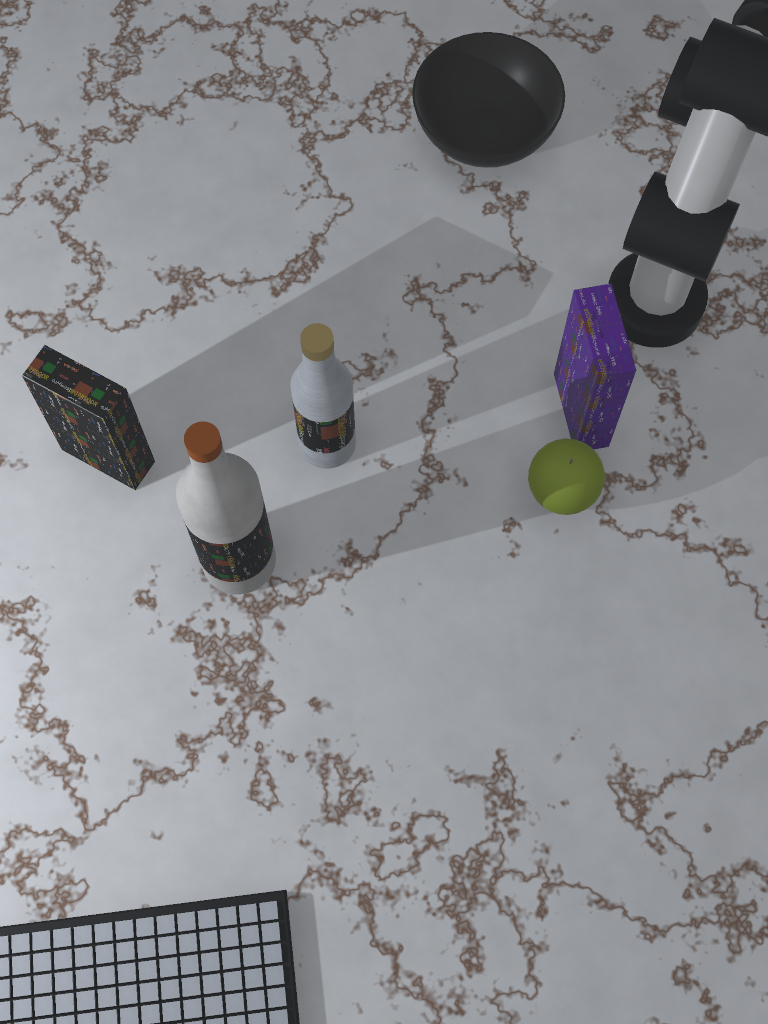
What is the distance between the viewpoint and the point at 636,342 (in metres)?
1.514

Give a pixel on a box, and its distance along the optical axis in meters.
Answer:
(594,366), 1.315 meters

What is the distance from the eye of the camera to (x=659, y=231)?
4.460 feet

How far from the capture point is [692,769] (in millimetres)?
1353

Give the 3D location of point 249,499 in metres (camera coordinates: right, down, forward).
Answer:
(-0.119, -0.011, 1.243)

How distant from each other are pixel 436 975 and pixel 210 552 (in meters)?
0.441

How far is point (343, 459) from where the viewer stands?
1461 millimetres

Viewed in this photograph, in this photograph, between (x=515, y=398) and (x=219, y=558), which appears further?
(x=515, y=398)

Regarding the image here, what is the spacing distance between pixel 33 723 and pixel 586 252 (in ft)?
2.555

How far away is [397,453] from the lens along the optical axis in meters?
1.475

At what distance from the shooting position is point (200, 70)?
5.428 feet

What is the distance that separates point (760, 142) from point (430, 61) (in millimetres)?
391

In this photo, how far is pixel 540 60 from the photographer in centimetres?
158.7

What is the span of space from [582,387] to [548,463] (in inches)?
3.25

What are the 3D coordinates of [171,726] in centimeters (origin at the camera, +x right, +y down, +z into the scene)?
(-20.8, 21.0, 137.0)

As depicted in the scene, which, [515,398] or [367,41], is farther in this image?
[367,41]

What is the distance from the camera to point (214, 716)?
4.507ft

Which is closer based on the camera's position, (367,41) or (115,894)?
(115,894)
